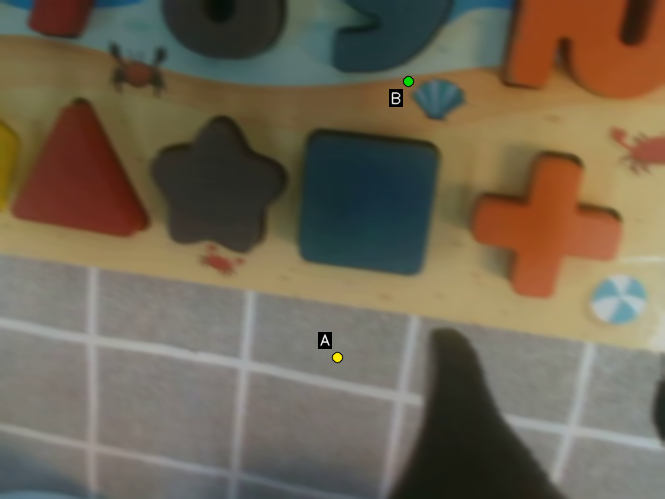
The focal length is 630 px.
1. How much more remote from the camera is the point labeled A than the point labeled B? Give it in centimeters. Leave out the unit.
3.1
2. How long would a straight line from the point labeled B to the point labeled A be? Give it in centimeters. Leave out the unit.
8.5
